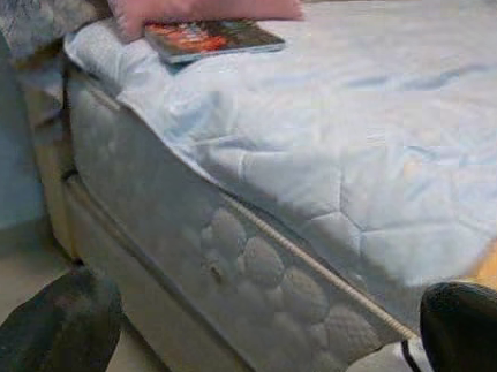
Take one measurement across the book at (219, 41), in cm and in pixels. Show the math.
Actual size: about 22.3 cm
Endpoints: (151, 44), (283, 39)
Size in the image = sqrt((283 - 151)^2 + (44 - 39)^2) = 132 px
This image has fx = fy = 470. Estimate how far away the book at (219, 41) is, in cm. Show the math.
Depth = focal length * actual size / size in the image = 470 * 22.3 / 132 = 79.4 cm
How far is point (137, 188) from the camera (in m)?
0.760
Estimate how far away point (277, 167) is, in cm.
53.5
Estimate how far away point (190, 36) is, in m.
0.769
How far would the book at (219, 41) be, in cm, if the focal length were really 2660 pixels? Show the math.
Depth = focal length * actual size / size in the image = 2660 * 22.3 / 132 = 449.4 cm
